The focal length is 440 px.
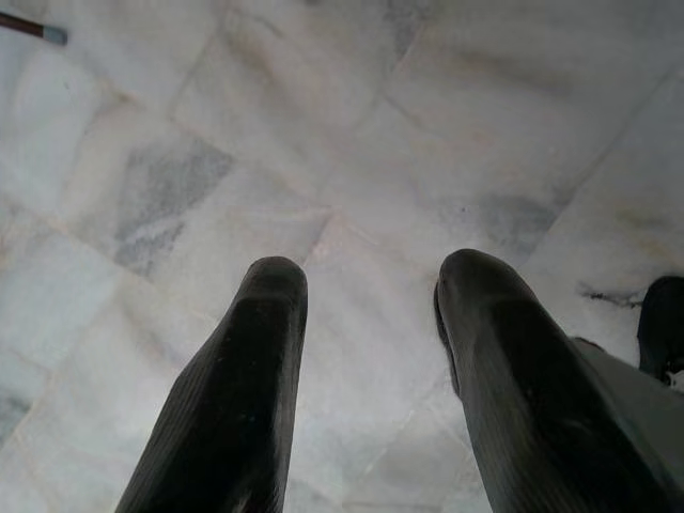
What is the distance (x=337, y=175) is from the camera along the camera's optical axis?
0.661 m

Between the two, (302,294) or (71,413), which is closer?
(302,294)

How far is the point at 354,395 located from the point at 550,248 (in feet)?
1.201

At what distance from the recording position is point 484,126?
63.4 centimetres

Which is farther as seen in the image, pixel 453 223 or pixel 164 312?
pixel 164 312

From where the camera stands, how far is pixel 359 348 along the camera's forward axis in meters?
0.663

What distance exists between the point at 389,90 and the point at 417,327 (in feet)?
1.180

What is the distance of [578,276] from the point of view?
0.623 metres

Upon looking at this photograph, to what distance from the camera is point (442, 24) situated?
0.639 meters

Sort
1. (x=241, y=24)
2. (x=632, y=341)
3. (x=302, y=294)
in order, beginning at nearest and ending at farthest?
1. (x=302, y=294)
2. (x=632, y=341)
3. (x=241, y=24)

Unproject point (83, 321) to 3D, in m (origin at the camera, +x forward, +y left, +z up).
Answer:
(0.728, 0.448, -0.113)

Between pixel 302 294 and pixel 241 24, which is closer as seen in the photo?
pixel 302 294

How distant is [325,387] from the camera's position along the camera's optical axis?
2.197ft

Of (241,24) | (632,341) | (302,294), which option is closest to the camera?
(302,294)

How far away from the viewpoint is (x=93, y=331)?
0.726 meters

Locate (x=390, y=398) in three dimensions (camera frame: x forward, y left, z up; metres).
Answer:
(0.657, -0.066, -0.218)

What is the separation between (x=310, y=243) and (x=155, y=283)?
0.270m

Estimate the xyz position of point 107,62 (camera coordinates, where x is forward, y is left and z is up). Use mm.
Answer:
(709, 398, 318)

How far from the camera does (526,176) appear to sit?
62.8cm

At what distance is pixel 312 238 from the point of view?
2.193 feet

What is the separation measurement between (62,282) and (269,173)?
0.409 metres

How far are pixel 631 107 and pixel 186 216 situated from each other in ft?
2.246

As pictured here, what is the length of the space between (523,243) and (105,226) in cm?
66.8
